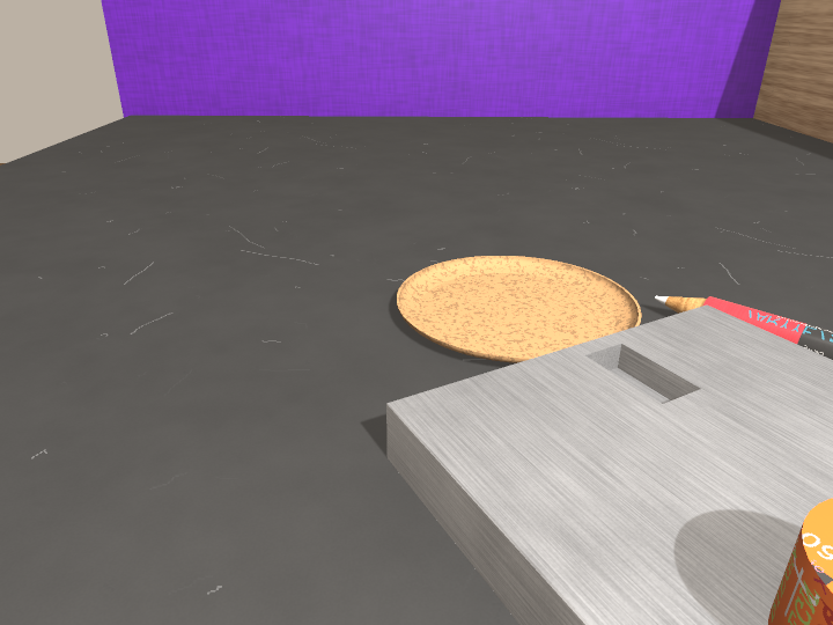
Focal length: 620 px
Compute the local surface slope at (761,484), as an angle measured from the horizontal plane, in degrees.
Approx. 0°.
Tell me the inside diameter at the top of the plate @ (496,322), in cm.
Approx. 13.2 centimeters.
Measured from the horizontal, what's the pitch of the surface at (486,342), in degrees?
Approx. 0°.
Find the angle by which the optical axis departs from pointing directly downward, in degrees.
Approx. 64°.
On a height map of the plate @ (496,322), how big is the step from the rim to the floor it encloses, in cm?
Approx. 0.7 centimeters.
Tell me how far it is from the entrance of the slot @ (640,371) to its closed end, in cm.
Approx. 1.2 centimeters.
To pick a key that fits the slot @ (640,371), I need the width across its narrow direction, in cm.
Approx. 2.2 centimeters.
